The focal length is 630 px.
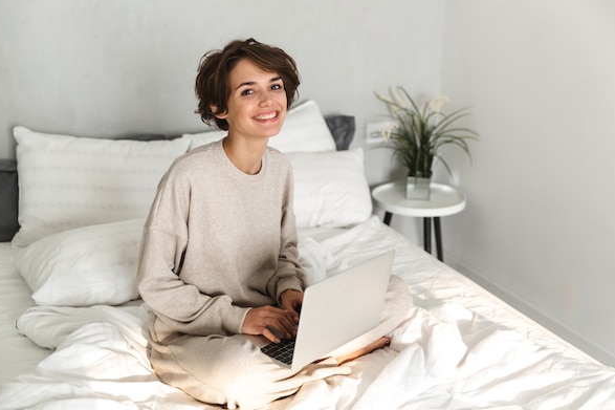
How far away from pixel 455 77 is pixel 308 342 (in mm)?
1833

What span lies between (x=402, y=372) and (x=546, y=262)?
1.24 metres

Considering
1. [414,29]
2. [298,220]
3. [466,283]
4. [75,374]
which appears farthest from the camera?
[414,29]

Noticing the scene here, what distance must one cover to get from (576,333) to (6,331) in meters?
1.82

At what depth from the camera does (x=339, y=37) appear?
2.54 m

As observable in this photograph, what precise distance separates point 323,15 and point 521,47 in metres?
0.76

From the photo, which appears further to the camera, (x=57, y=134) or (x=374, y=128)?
(x=374, y=128)

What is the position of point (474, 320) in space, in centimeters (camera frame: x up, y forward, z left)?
(-28, 155, -41)

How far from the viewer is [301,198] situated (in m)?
2.22

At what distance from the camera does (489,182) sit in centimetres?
258

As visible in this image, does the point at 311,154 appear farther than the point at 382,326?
Yes

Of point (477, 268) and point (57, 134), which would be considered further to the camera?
point (477, 268)

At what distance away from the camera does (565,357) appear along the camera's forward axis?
4.54 ft

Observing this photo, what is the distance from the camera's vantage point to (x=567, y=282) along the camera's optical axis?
225 cm

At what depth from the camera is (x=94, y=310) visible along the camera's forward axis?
5.26 feet

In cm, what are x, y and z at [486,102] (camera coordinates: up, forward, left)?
(41, 255, -72)

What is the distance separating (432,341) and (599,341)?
3.48 ft

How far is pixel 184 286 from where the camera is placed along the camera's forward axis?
141 centimetres

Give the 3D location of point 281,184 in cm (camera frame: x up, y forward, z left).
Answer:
(5, 160, 7)

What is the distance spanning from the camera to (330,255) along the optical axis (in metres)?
1.93

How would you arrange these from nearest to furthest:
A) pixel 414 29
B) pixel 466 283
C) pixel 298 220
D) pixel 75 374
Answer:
1. pixel 75 374
2. pixel 466 283
3. pixel 298 220
4. pixel 414 29

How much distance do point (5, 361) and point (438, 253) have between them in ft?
5.66

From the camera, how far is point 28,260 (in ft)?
5.77
